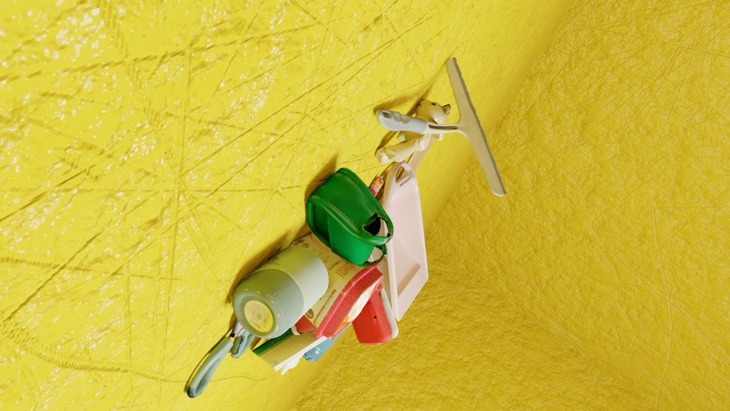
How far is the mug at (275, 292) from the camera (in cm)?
66.4
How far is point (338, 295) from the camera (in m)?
0.701
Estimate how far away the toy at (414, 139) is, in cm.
85.9
